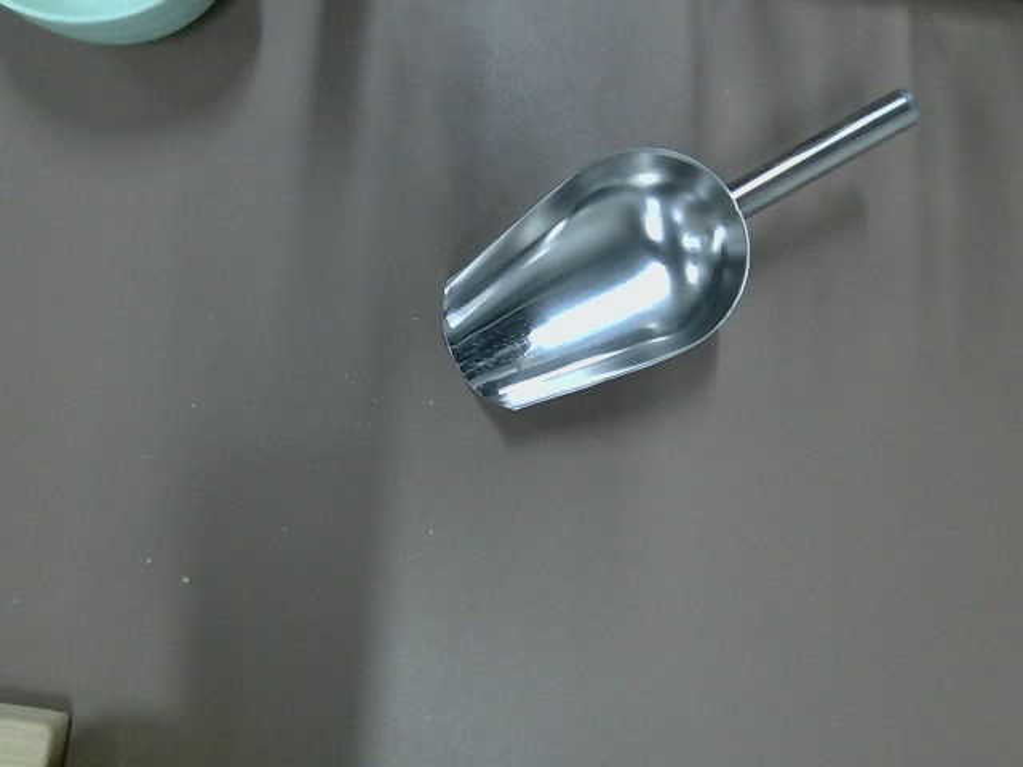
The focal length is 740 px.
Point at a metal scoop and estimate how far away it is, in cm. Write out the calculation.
Pixel: (624, 270)
Opposite edges: (652, 149), (721, 323)
Span in pixels = sqrt((721 - 652)^2 + (323 - 149)^2) = 187 px
Actual span: about 8.6 cm
Depth = focal length * actual span / span in pixels = 740 * 8.6 / 187 = 34.0 cm
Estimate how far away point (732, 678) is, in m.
0.36
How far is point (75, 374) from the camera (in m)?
0.36
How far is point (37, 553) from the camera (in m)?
0.35
